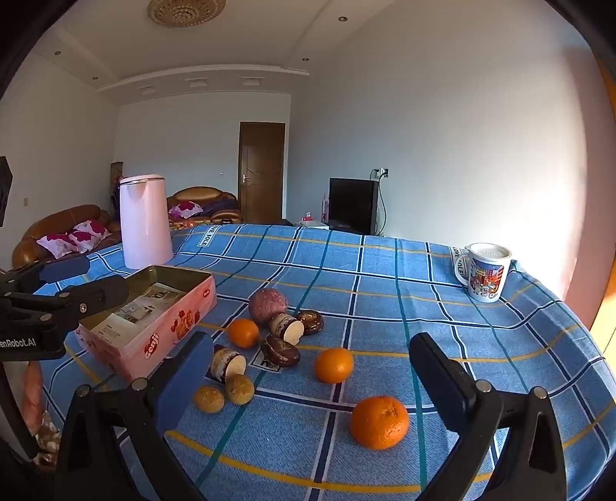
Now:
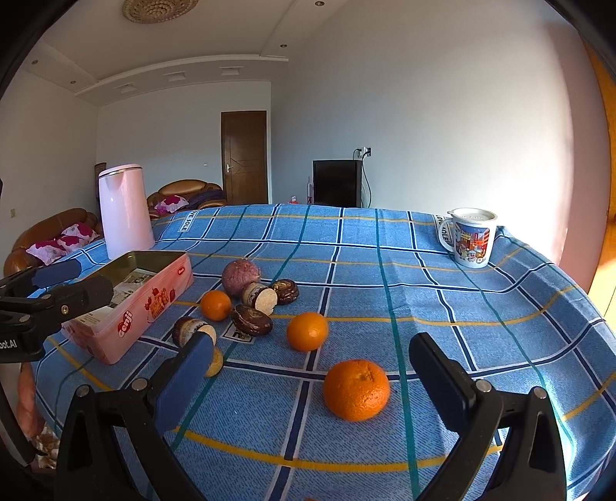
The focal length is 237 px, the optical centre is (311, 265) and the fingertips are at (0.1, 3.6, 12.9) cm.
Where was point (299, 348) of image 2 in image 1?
[326, 380]
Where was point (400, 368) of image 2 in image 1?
[416, 402]
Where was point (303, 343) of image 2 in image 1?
[330, 376]
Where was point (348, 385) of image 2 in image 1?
[375, 420]
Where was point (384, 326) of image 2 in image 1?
[403, 361]
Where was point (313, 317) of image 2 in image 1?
[341, 353]
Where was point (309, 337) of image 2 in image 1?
[337, 371]
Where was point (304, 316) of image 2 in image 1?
[332, 351]
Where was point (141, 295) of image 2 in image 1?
[168, 318]
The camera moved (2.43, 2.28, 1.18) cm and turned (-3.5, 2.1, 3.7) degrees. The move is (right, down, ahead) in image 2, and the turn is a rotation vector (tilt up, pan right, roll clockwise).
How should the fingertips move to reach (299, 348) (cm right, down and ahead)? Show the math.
Match in image 1: (326, 380)
Lens distortion: too large to triangulate
Depth ≈ 20.1 cm
Right of the camera ≈ -1.0 cm
Down from the camera ≈ 7.4 cm
From the fingertips = (right, down, depth) − fingertips = (-1.0, 7.4, 20.1) − (0.1, 3.6, 12.9) = (-1.1, 3.8, 7.2) cm
Would closing now pinch that exact spot? no
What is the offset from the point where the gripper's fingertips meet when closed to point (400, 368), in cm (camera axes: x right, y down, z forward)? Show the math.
Match in image 1: (416, 402)
Lens distortion: too large to triangulate
Depth ≈ 17.9 cm
Right of the camera ≈ 7.6 cm
Down from the camera ≈ 8.8 cm
From the fingertips = (right, down, depth) − fingertips = (7.6, 8.8, 17.9) − (0.1, 3.6, 12.9) = (7.5, 5.2, 5.0) cm
Would closing now pinch that exact spot? no
